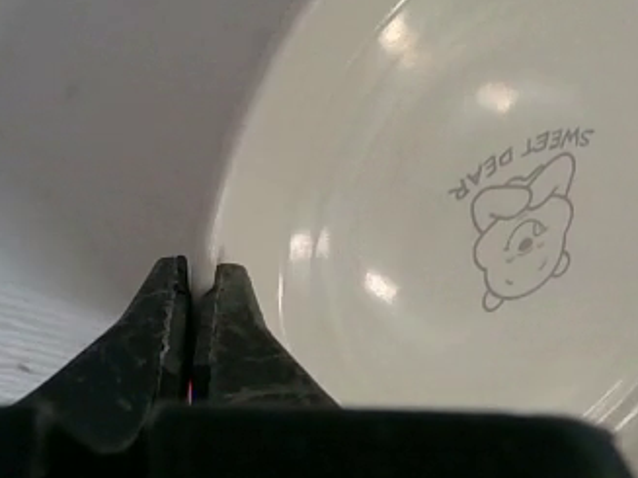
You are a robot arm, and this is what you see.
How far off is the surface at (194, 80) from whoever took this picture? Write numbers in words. twenty-two centimetres
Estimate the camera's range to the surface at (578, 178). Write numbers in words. twenty centimetres
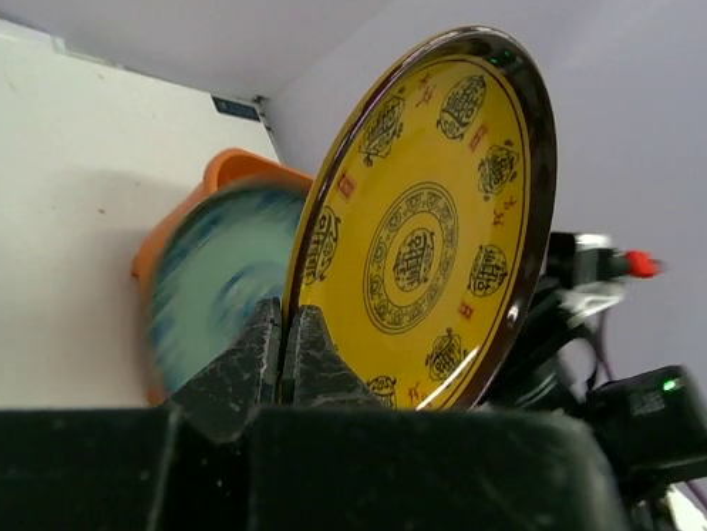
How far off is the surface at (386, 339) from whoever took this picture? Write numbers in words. twenty-one centimetres
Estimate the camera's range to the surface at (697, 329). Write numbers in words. seventy-three centimetres
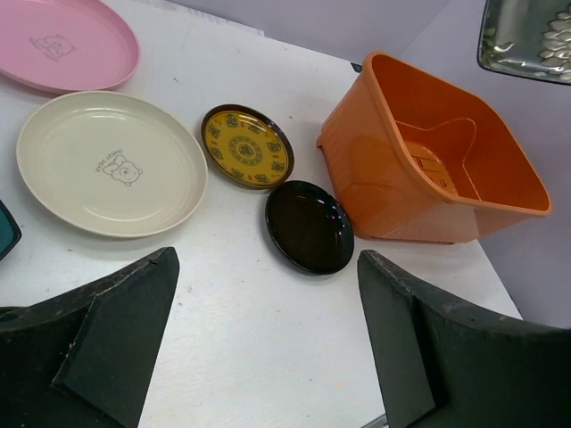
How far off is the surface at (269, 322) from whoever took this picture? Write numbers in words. forty-two centimetres
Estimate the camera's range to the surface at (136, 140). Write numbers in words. forty-four centimetres
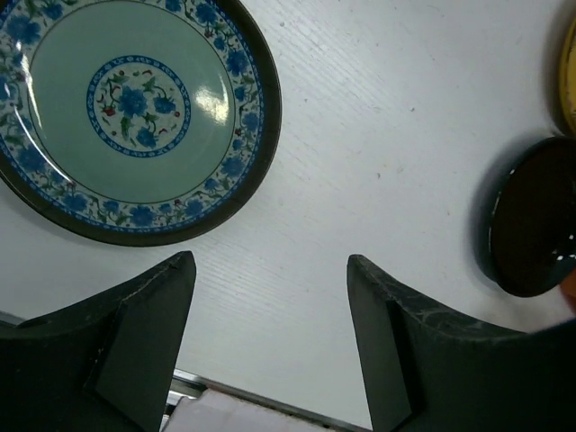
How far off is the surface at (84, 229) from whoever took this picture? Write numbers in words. nineteen centimetres
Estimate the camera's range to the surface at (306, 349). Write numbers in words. twenty-eight centimetres
